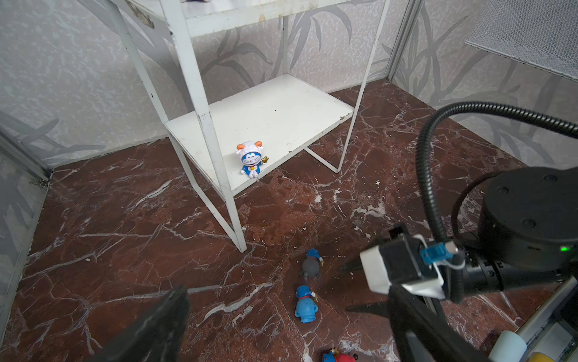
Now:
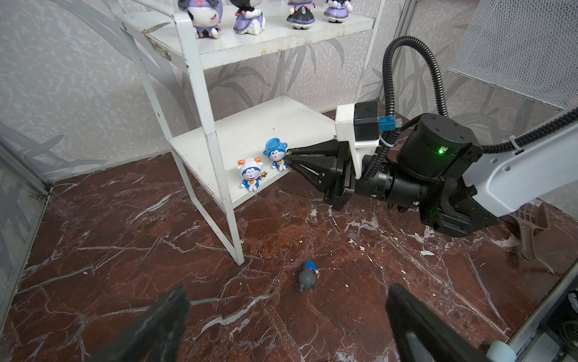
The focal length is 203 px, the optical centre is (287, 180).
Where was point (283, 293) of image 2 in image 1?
[287, 281]
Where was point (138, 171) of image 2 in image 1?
[137, 157]
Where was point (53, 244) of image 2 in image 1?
[55, 231]
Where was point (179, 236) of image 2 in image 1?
[181, 223]
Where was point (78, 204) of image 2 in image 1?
[78, 191]
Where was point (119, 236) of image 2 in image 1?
[121, 223]
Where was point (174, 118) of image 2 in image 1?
[172, 100]
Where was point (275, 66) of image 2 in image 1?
[278, 43]
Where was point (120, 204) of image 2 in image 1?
[120, 191]
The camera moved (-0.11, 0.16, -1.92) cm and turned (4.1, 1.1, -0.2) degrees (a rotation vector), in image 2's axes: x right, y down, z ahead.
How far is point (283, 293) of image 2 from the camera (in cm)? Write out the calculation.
Match in image 1: (287, 281)
Lens distortion: small, but non-square pixels can throw off triangulation
Depth by eye ≈ 35.9 cm
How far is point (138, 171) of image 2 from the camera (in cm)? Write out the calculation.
Match in image 1: (137, 157)
Lens distortion: small
With the camera's turn undone = (137, 157) rotated by (-4.1, -1.1, 0.2) degrees = (132, 171)
Parallax in x = 132 - 138 = -6 px, too small to triangulate
Depth by eye ≈ 55.0 cm
